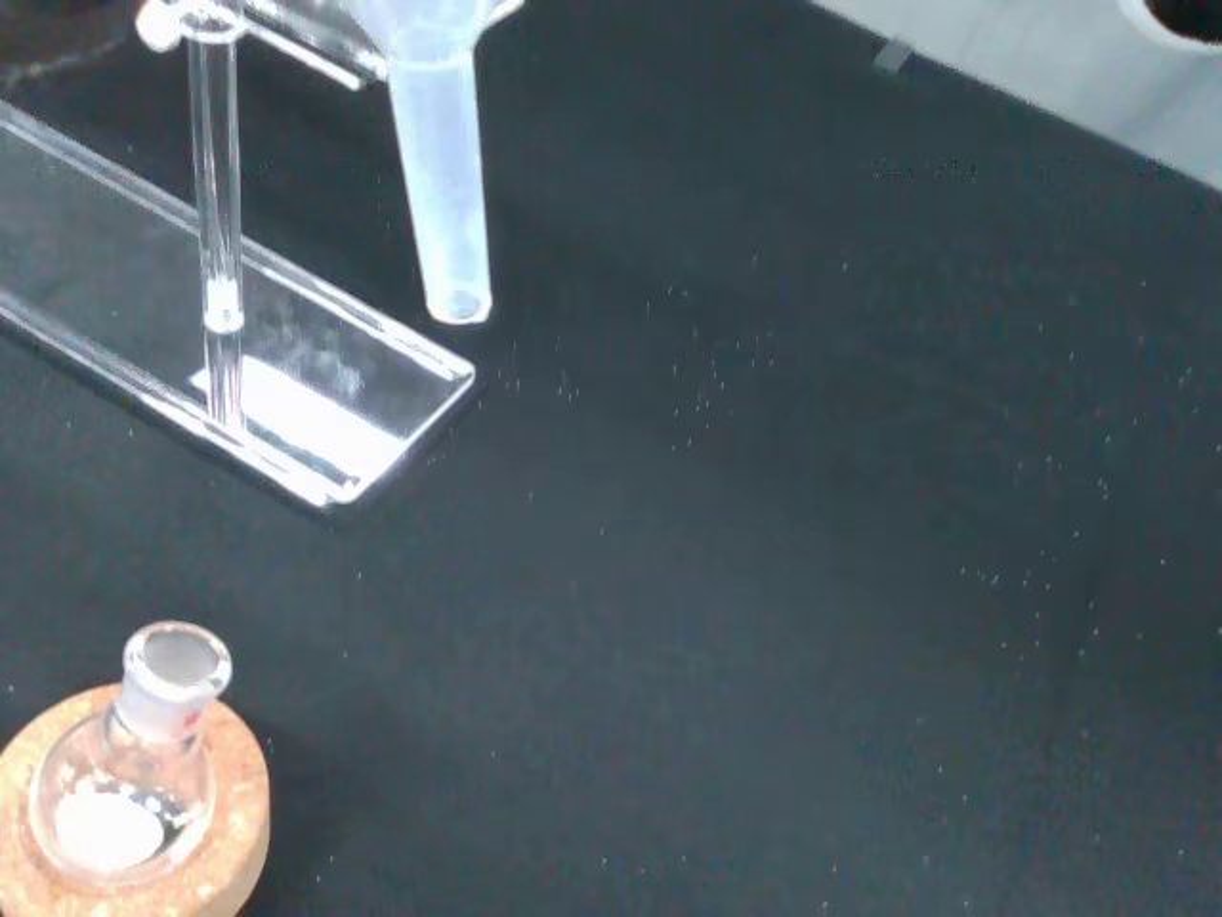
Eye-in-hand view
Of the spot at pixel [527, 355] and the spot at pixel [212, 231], the spot at pixel [527, 355] is lower.
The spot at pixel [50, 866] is 3 cm above the table.
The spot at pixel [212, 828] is 3 cm above the table.
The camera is 37 cm above the table.
